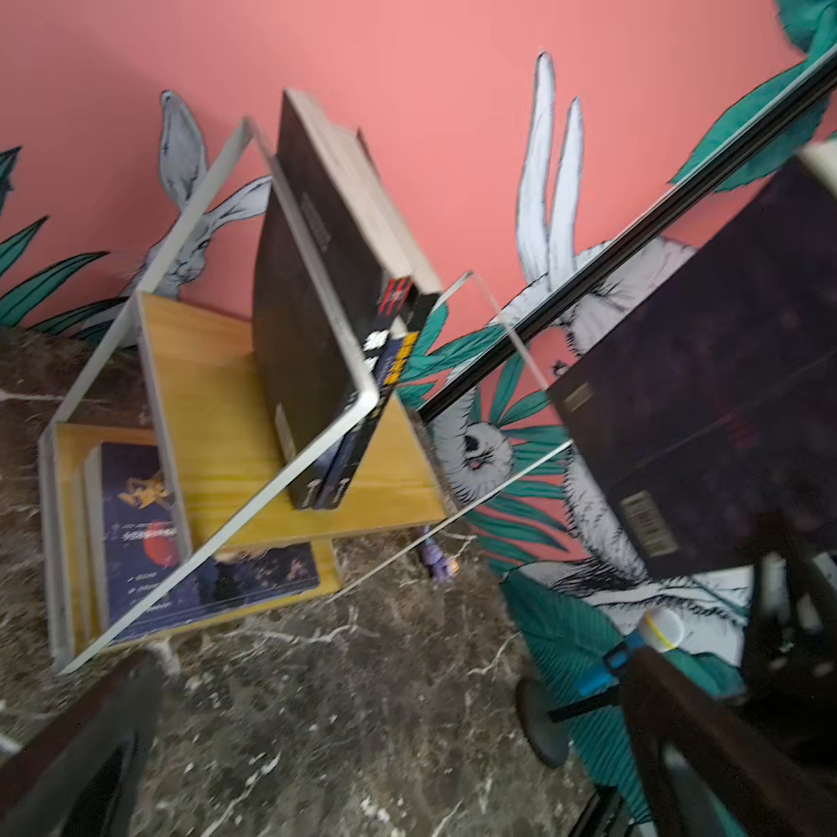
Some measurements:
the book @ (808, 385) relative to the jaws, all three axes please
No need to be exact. Right: 7 inches / up: 0 inches / forward: 5 inches.
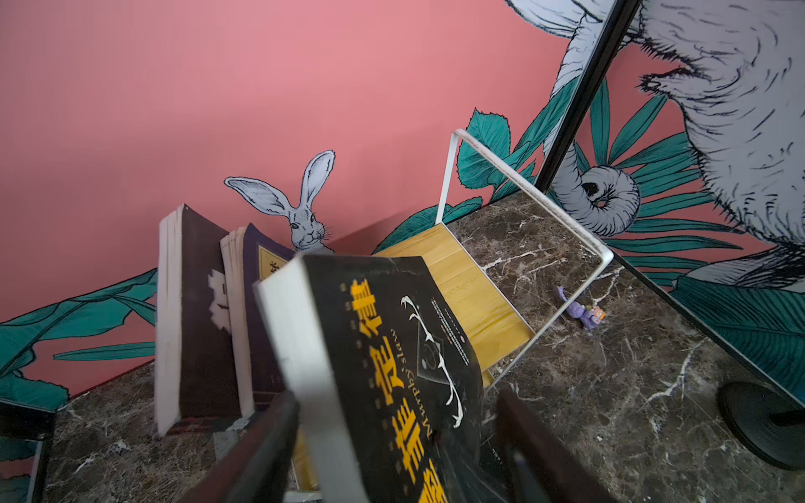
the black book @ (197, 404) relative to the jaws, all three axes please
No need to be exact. Left: 4 inches / down: 1 inch / forward: 1 inch.
